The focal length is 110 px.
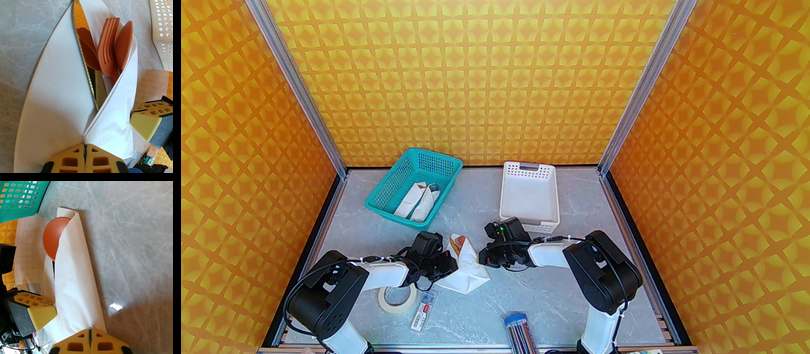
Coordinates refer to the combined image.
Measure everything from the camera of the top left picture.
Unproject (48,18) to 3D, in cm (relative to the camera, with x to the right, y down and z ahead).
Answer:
(-2.2, -4.0, 5.4)

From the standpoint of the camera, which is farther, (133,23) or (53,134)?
(133,23)

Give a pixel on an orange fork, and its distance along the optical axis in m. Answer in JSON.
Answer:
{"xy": [108, 50], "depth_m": 0.082}

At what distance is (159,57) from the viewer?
0.25 m

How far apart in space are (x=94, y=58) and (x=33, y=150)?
7.7 cm

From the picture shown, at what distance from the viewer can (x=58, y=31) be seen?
2.38 inches

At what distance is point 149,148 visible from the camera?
0.46 m

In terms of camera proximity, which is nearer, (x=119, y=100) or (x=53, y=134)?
(x=53, y=134)

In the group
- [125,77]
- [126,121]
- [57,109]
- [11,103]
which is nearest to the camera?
[11,103]

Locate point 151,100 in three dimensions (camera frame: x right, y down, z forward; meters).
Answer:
(0.156, 0.031, 0.235)

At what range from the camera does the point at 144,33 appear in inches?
6.14

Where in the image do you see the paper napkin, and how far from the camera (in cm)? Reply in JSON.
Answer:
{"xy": [60, 87], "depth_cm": 6.8}

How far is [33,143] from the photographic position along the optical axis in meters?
0.06

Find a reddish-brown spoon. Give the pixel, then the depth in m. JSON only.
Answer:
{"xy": [123, 45], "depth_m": 0.079}

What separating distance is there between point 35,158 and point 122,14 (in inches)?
6.29

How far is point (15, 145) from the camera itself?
50mm

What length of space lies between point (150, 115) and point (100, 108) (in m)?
0.07

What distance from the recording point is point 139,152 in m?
0.30

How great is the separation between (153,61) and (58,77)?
8.49 inches

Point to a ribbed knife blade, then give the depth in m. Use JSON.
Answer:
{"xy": [87, 49], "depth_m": 0.076}

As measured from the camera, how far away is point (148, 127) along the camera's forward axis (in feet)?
0.36
